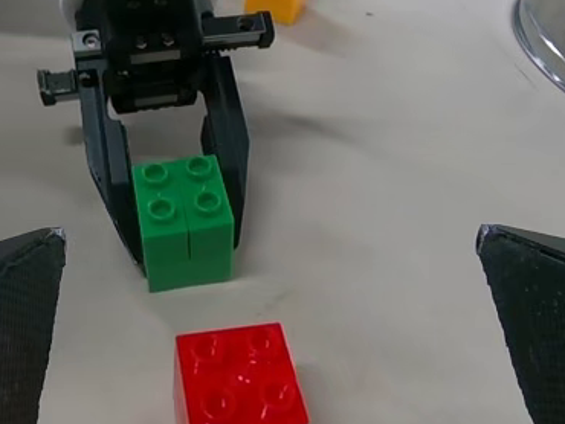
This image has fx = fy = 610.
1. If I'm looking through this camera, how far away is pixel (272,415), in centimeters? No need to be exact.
16
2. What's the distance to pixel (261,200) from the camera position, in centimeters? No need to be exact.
25
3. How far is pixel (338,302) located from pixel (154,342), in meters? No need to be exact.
0.07
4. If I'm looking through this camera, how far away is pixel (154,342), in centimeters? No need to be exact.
20
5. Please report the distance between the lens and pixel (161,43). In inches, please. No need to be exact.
8
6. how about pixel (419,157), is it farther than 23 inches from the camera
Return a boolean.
false
